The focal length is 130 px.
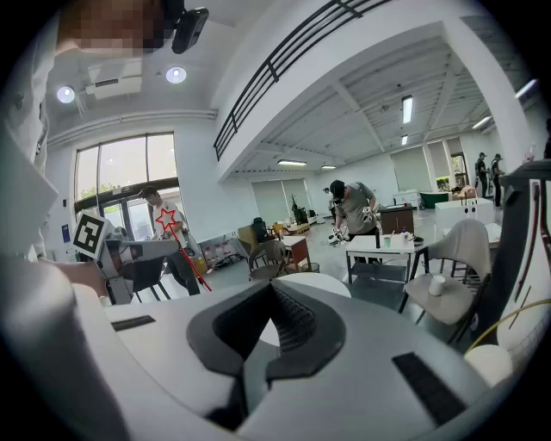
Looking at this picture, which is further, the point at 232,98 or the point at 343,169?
the point at 343,169

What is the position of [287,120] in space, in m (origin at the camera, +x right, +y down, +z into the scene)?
(0.255, -1.802, 2.112)

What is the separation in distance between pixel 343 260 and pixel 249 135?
3.121 m

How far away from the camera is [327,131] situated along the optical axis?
2.691 metres

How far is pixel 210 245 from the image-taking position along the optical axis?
10.777ft

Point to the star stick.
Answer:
[182, 253]

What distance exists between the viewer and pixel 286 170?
220.61 inches

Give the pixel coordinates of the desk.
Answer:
(313, 284)

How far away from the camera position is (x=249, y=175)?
4.734 metres

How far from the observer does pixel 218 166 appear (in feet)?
12.231

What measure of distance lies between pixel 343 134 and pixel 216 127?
13.591ft

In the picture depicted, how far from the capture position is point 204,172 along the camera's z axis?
3747mm

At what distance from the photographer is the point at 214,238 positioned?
3.394 metres

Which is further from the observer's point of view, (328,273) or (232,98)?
(232,98)

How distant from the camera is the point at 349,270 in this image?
1.378 m

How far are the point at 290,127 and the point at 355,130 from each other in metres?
1.903

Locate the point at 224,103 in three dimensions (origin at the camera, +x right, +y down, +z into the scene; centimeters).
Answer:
(-151.6, -345.4, 311.2)

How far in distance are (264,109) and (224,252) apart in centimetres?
338.9

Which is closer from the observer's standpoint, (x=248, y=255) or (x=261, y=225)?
(x=248, y=255)

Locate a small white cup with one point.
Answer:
(437, 286)
